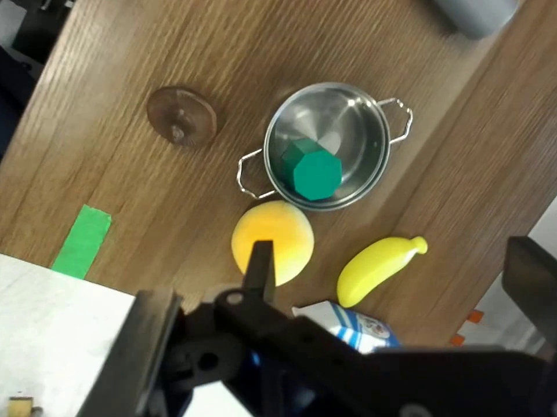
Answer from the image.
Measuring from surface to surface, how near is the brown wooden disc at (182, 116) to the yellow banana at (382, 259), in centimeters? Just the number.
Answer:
16
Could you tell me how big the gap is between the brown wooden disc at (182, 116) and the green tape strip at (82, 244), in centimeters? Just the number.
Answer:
8
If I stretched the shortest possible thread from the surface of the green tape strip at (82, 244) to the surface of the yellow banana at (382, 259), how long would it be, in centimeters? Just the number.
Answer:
19
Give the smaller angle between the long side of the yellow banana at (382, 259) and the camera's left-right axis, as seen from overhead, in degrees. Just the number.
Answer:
36
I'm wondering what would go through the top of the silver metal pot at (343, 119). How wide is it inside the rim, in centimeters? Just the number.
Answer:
9
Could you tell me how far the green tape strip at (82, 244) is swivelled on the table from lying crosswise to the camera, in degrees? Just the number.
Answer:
59
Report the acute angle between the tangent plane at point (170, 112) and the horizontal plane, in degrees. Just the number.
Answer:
26
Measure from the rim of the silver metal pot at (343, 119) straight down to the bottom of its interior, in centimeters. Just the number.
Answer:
3
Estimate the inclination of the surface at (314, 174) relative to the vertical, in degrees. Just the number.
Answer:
86
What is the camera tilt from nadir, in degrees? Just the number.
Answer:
24
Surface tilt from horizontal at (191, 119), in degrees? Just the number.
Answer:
10
